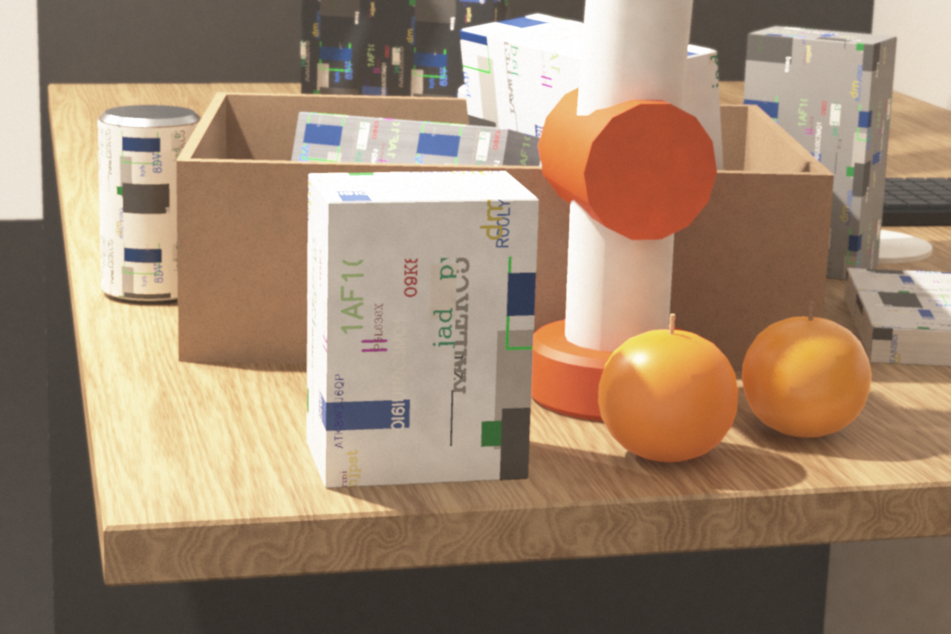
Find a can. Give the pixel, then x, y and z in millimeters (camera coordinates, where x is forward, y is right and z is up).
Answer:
(140,200), at (1263, -214, 75)

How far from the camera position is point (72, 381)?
227.8cm

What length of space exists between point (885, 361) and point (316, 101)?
439 mm

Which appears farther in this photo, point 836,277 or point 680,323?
point 836,277

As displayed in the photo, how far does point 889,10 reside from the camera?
2335 mm

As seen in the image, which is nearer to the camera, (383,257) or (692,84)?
(383,257)

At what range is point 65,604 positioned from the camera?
2347mm

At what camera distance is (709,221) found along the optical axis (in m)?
1.152

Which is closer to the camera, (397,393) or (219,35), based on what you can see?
(397,393)

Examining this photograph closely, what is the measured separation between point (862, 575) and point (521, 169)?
145.5 cm

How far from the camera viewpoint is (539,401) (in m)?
1.095

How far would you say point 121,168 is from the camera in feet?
4.136

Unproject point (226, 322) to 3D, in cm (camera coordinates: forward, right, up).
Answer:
(115.7, -14.6, -0.3)

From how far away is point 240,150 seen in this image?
54.58 inches

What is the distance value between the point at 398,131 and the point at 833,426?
0.369m

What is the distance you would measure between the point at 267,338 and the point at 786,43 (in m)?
0.457

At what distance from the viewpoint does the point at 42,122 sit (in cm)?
219.4

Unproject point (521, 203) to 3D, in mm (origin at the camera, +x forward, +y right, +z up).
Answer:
(944, 22, 54)
